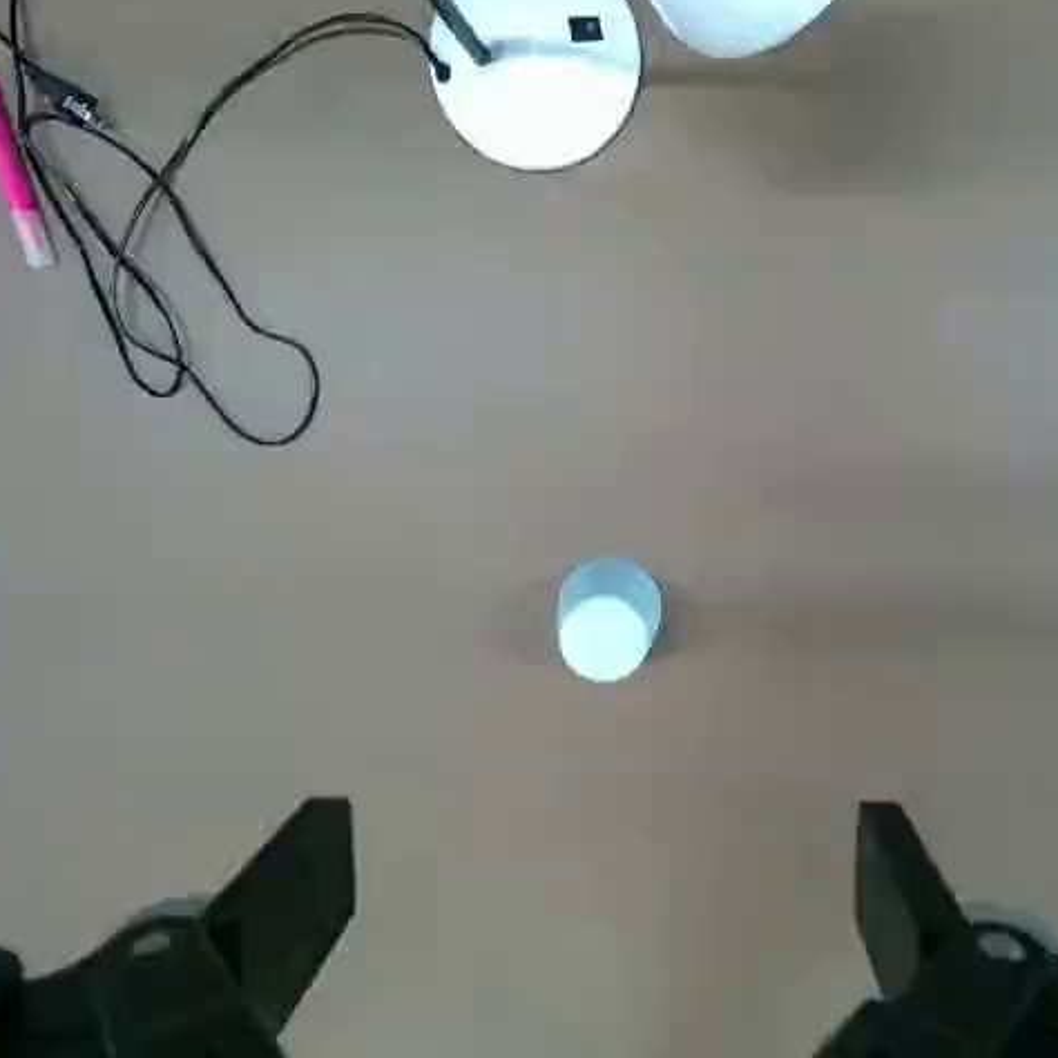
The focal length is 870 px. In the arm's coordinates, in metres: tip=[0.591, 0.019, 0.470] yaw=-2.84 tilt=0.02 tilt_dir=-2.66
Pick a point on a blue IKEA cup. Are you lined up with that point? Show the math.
Blue IKEA cup: at (608, 623)
Spot straight below the gripper: (640, 524)
Offset right in the picture ≈ -0.019 m
Offset up in the picture ≈ -0.054 m
Picture right, in the arm's axes = (cos(yaw), sin(yaw)) = (cos(-2.84), sin(-2.84)) = (-0.955, -0.297)
Picture up, in the arm's axes = (-sin(yaw), cos(yaw)) = (0.297, -0.955)
Move = offset right · picture right + offset up · picture up = -0.019 · (-0.955, -0.297) + (-0.054) · (0.297, -0.955) = (0.002, 0.057) m
New position = tip + move = (0.591, 0.019) + (0.002, 0.057) = (0.593, 0.076) m
Length of the move = √(0.002² + 0.057²) = 0.057 m
Lined up (within 0.02 m)? 0.057 ≥ 0.02, so no
